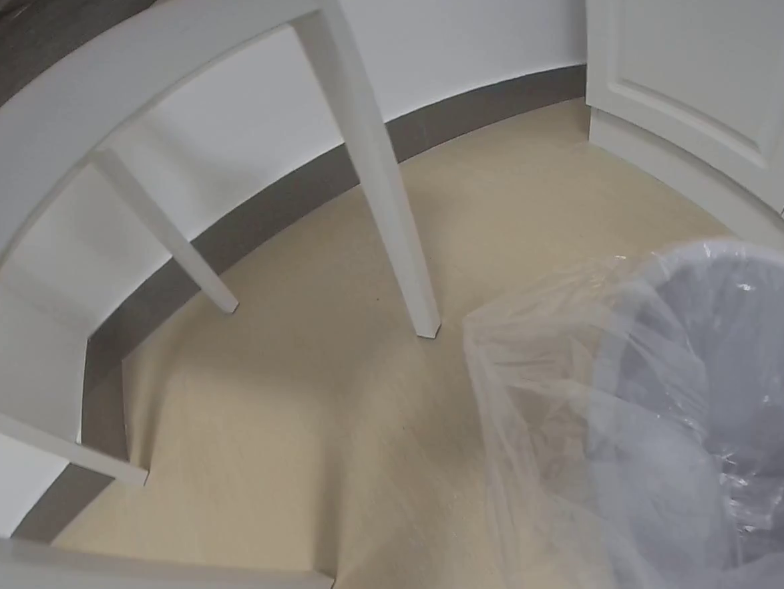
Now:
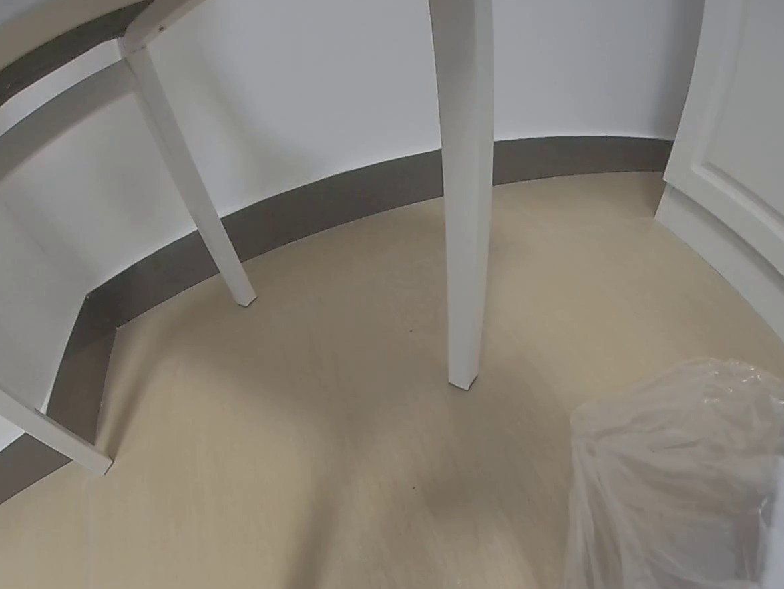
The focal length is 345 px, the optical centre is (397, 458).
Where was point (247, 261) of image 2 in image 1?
[223, 273]
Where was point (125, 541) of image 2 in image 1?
[175, 534]
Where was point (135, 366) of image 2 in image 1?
[148, 388]
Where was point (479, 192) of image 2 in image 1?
[386, 172]
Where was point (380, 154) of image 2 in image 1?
[317, 147]
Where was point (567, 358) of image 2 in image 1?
[518, 289]
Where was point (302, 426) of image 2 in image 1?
[303, 400]
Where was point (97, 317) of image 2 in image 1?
[103, 354]
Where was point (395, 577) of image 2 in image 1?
[401, 503]
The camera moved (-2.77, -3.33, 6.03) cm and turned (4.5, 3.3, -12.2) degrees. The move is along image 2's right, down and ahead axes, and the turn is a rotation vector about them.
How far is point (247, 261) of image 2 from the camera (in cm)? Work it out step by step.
Match in image 1: (223, 273)
Lens distortion: too large to triangulate
Depth by eye: about 54.7 cm
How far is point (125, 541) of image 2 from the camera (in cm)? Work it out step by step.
Match in image 1: (175, 534)
Lens distortion: too large to triangulate
Depth by eye: about 34.9 cm
